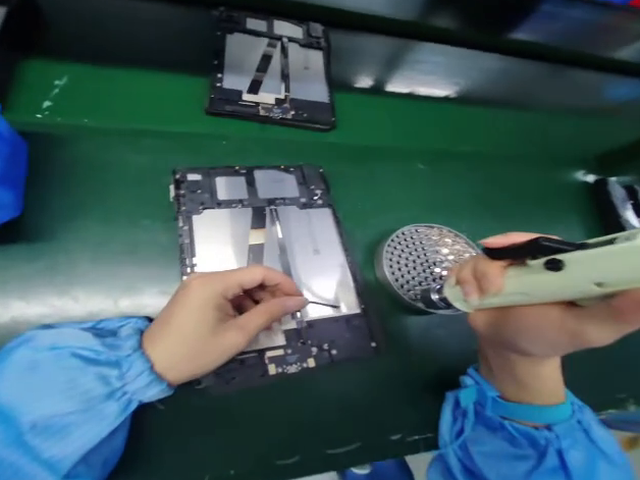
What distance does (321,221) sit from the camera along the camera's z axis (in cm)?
31.6

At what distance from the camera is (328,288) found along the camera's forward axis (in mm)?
290

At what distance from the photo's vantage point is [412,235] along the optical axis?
351 millimetres

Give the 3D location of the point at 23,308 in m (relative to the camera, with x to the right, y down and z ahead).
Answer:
(-0.220, 0.068, 0.223)

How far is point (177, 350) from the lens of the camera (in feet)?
0.61

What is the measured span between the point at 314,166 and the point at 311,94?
0.14 metres

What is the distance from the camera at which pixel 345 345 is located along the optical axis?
27.8 centimetres

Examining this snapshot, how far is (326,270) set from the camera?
29.7 centimetres

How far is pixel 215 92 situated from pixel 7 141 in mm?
210

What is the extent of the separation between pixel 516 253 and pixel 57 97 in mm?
450

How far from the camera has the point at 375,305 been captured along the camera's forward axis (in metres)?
0.31

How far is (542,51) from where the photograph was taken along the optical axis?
0.76 metres

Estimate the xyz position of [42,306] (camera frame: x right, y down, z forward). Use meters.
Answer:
(-0.209, 0.067, 0.228)

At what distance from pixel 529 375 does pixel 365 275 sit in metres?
0.14

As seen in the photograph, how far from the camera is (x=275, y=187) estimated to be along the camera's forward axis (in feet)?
1.02

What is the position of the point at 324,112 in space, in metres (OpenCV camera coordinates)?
(0.006, -0.206, 0.377)

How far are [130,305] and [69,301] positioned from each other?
44mm
